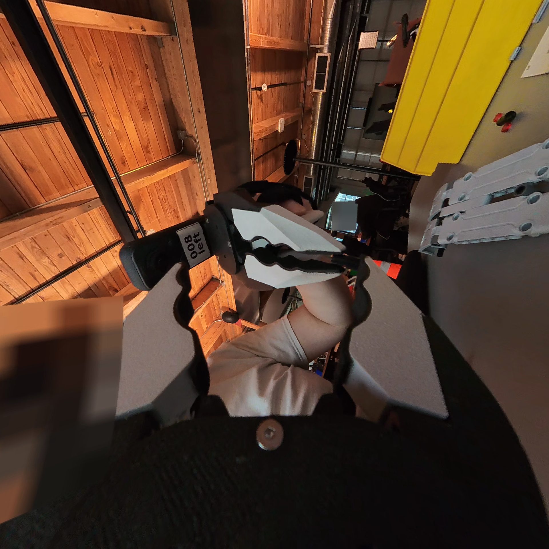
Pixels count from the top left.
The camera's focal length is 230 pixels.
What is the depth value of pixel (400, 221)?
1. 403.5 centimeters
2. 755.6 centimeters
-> 1
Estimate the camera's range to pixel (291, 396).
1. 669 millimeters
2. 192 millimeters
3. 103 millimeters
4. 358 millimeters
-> 4
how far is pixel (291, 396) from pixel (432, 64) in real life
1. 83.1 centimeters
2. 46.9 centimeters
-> 2
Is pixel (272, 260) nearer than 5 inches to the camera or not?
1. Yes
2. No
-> 2
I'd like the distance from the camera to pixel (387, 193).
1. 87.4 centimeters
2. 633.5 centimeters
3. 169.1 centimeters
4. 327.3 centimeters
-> 4
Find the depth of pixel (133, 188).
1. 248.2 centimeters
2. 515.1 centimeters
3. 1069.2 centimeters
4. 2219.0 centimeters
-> 1
